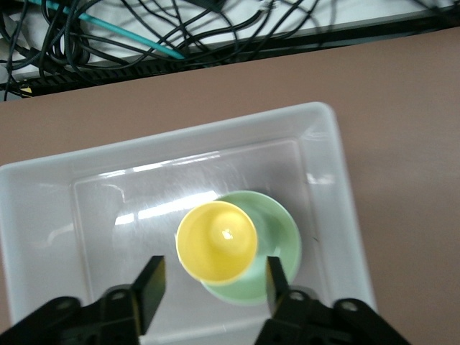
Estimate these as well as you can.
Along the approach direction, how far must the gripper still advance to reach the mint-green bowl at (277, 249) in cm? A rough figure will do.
Something like 17 cm.
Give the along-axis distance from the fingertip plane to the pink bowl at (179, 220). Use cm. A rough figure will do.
This photo doesn't show any pink bowl.
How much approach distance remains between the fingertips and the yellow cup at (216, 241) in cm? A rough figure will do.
The yellow cup at (216, 241): 15 cm.
